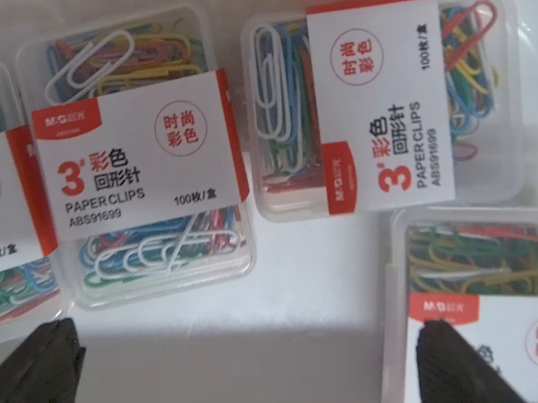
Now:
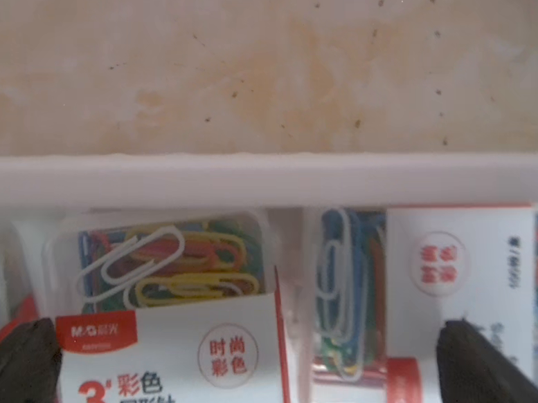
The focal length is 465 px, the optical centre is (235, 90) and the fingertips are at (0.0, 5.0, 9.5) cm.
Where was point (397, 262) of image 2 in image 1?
[321, 60]
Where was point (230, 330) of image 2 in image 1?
[181, 105]
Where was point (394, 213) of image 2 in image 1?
[314, 19]
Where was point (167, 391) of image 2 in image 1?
[132, 163]
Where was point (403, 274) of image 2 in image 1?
[327, 70]
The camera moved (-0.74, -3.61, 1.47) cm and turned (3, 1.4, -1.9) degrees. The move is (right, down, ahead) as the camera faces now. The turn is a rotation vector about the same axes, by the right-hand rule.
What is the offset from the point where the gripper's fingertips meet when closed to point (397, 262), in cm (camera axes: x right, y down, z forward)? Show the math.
Match in image 1: (321, 60)
Lens distortion: small
Without the rotation = (321, 60) rotated by (-3, -1.4, 1.9) degrees = (310, 87)
Disparity in y = 87 - 262 = -175 px
Pixels from centre = 87 - 90 = -3 px
Depth = (focal length * move down - pixels from centre * move ahead) / disparity = (465 * (-3.61) - (-3) * 1.47) / (-175) = (-1678.65 - (-4.41)) / (-175) = -1674.24 / (-175) = 9.6 cm
Right of the camera: about 3.3 cm
Down from the camera: about 3.3 cm
Offset = (right, down, depth) - fingertips = (3.3, 3.3, 9.6) - (0.0, 5.0, 9.5) = (3.3, -1.7, 0.1) cm
If I closed now, would that point be between the fingertips? maybe
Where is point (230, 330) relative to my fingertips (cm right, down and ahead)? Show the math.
Match in image 1: (181, 105)
Lens distortion: small
Without the rotation = (181, 105) rotated by (-3, -1.4, 1.9) degrees = (168, 128)
Disparity in y = 128 - 330 = -202 px
Pixels from centre = 128 - 90 = 38 px
Depth = (focal length * move down - pixels from centre * move ahead) / disparity = (465 * (-3.61) - 38 * 1.47) / (-202) = (-1678.65 - 55.86) / (-202) = -1734.51 / (-202) = 8.6 cm
Right of the camera: about -0.1 cm
Down from the camera: about 4.2 cm
Offset = (right, down, depth) - fingertips = (-0.1, 4.2, 8.6) - (0.0, 5.0, 9.5) = (-0.1, -0.8, -0.9) cm
If I closed now, would that point be between the fingertips? maybe
